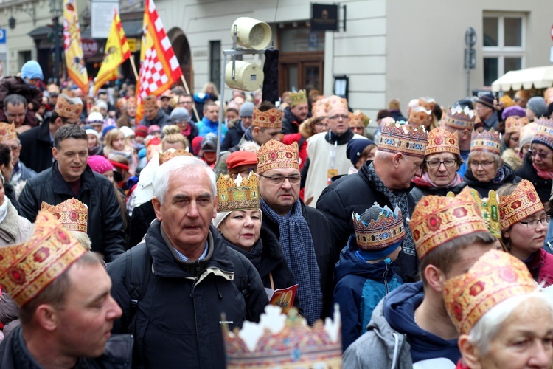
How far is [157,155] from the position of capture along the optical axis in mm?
7586

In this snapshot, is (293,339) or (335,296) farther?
(335,296)

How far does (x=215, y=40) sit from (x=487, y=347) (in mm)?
23890

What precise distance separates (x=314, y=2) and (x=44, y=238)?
18291mm

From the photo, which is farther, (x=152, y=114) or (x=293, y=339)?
(x=152, y=114)

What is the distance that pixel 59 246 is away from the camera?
290 centimetres

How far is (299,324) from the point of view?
7.23ft

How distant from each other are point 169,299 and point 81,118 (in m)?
14.2

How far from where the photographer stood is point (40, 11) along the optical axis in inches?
1688

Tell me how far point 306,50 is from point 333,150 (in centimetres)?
1334

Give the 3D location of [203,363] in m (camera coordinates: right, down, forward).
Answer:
(-0.32, 0.79, 3.58)

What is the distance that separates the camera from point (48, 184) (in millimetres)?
6605

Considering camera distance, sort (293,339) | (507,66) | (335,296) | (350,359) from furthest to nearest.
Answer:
1. (507,66)
2. (335,296)
3. (350,359)
4. (293,339)

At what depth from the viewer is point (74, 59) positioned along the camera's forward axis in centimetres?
1717

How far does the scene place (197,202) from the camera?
12.6 ft

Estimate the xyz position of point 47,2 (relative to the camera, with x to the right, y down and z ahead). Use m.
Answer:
(-11.54, -9.16, 41.06)

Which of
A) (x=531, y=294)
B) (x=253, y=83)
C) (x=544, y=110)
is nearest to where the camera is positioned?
(x=531, y=294)

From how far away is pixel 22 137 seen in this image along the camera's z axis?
9.61 meters

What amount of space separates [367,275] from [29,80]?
31.8ft

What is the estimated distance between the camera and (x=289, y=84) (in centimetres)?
2327

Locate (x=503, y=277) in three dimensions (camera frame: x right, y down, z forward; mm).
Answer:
(773, 318, 2777)

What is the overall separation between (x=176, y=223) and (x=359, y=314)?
4.62 ft

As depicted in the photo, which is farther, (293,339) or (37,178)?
(37,178)
